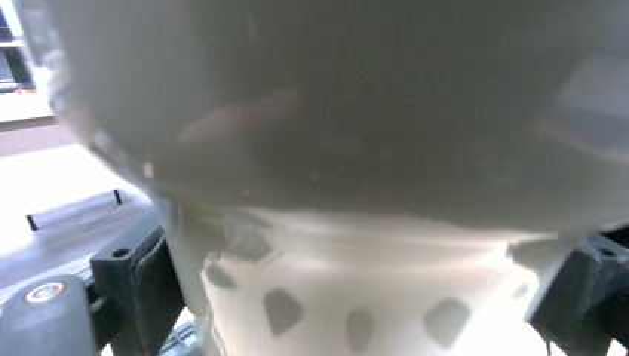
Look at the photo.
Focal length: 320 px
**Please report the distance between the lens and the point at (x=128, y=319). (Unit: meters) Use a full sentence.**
The point at (x=128, y=319) has a depth from the camera of 0.067 m.

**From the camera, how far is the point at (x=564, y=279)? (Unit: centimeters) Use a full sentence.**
In camera coordinates, the point at (x=564, y=279) has a depth of 6.8 cm.

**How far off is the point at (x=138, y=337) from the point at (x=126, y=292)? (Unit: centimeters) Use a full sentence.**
The estimated distance from the point at (x=138, y=337) to the point at (x=126, y=292) is 1.1 cm.

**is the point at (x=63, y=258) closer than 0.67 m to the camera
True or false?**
false

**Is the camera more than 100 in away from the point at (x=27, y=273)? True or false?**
false

